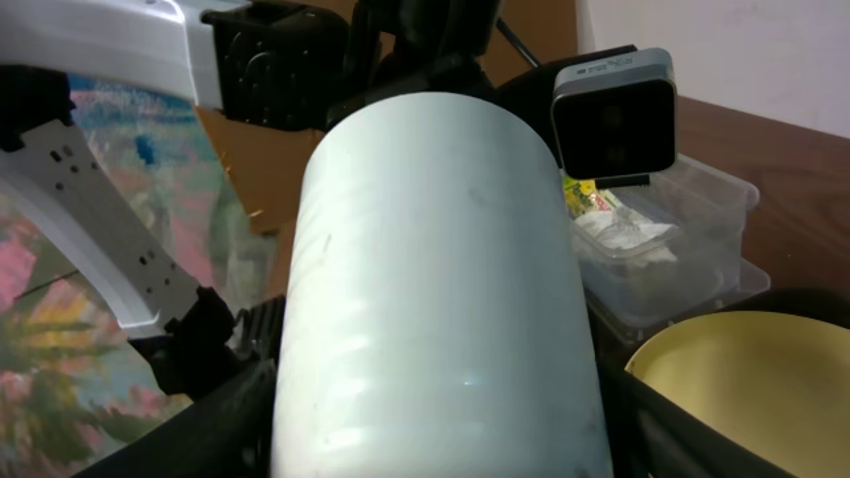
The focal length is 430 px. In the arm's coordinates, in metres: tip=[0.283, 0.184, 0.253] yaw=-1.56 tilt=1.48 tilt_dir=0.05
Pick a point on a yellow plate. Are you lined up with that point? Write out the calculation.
Yellow plate: at (751, 367)
Where the gripper would land, going straight down: (420, 395)
Offset right in the picture: about 0.162 m
Offset up in the picture: about 0.169 m
Picture right, in the arm's axes = (cos(yaw), sin(yaw)) = (cos(-1.56), sin(-1.56)) = (0.011, -1.000)
Picture up, in the arm's axes = (-sin(yaw), cos(yaw)) = (1.000, 0.011)
Move = offset right * picture right + offset up * picture up = 0.162 * (0.011, -1.000) + 0.169 * (1.000, 0.011) = (0.171, -0.160) m
Target = tip + move = (0.283, 0.184) + (0.171, -0.160) = (0.454, 0.024) m
Distance to move = sqrt(0.171^2 + (-0.160)^2) = 0.234 m
Lined up (within 0.02 m)? 0.234 >= 0.02, so no
